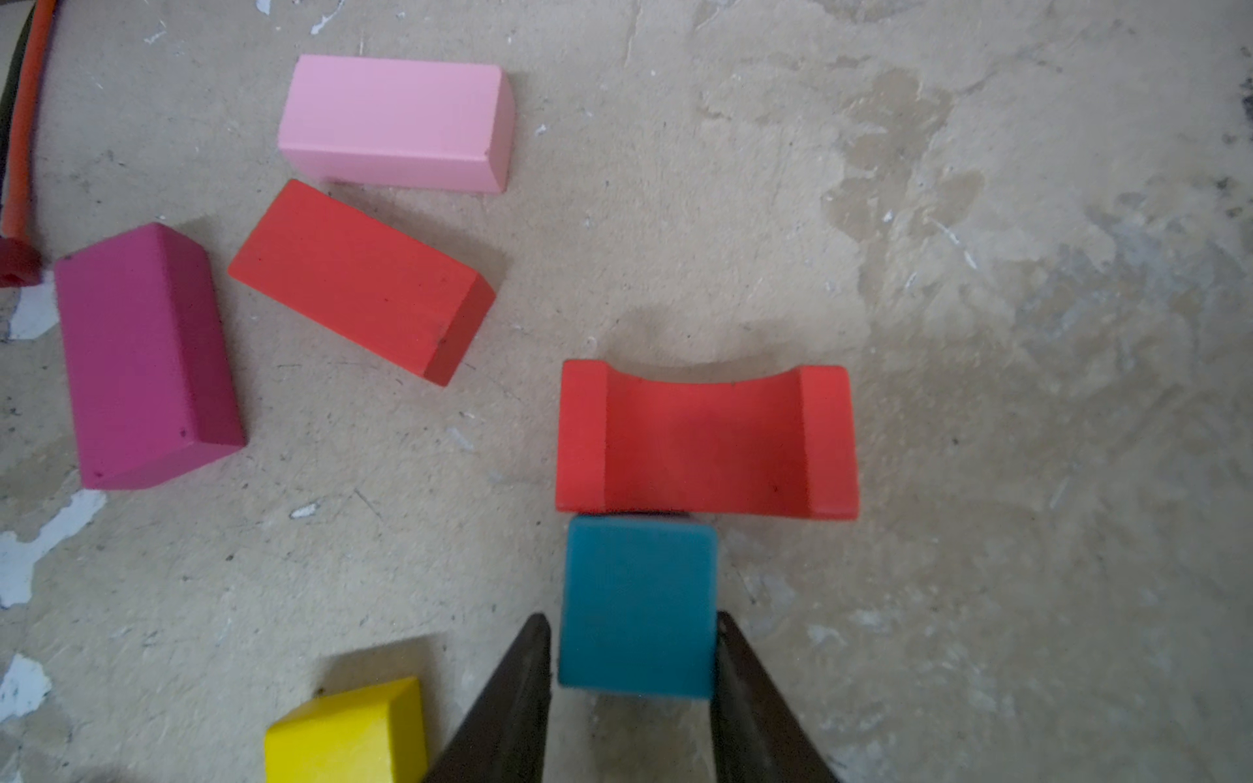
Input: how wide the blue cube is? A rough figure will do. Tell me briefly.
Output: Around 29 mm across.
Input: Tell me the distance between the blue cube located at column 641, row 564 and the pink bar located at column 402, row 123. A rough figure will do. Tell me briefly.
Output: About 125 mm, straight-line.
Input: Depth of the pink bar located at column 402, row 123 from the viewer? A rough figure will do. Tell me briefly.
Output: About 121 mm from the camera.
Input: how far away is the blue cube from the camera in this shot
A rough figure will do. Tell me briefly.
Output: Roughly 85 mm.
